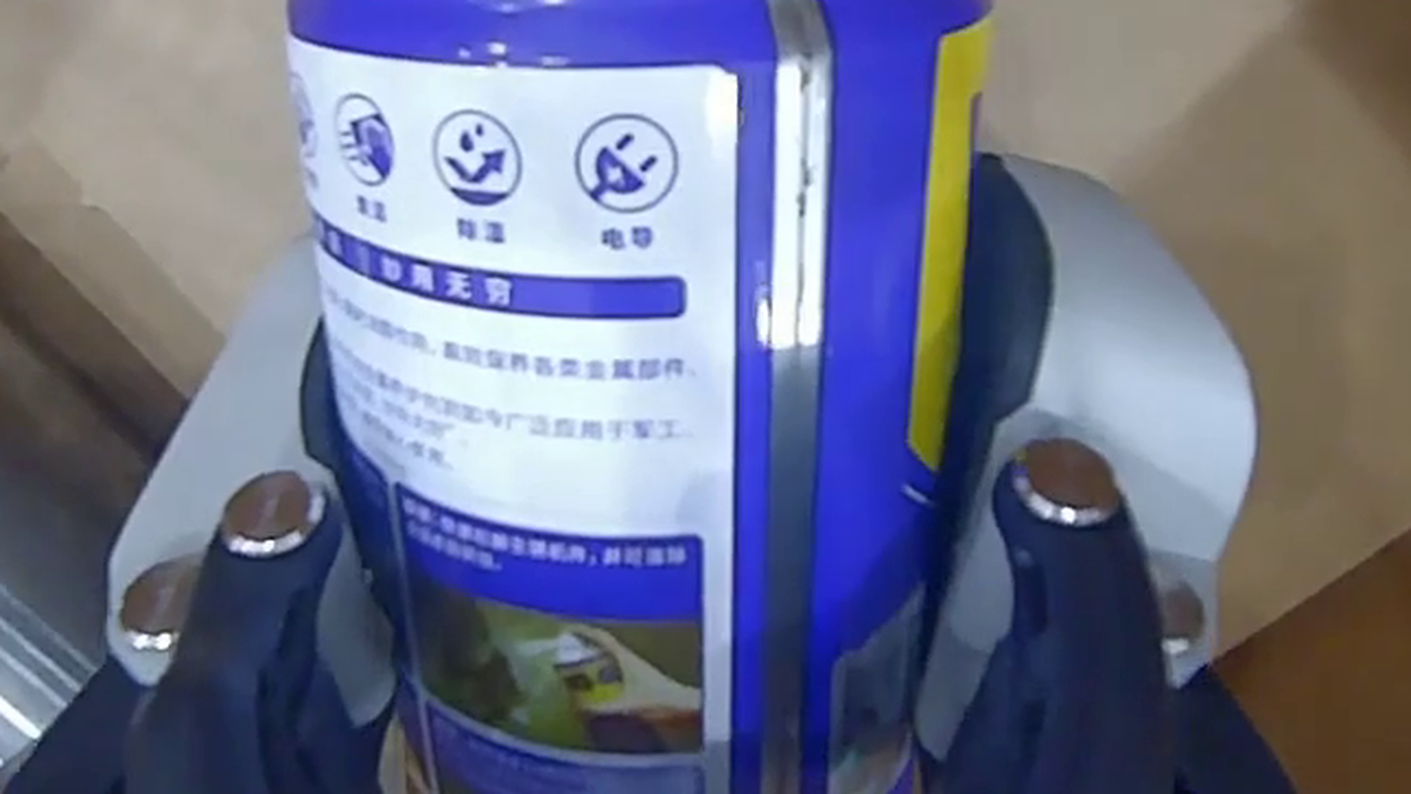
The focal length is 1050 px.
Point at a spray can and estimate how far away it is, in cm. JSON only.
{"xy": [637, 38], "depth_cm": 6.5}
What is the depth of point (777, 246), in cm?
7.0
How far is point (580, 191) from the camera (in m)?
0.068
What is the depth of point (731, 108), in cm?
6.6
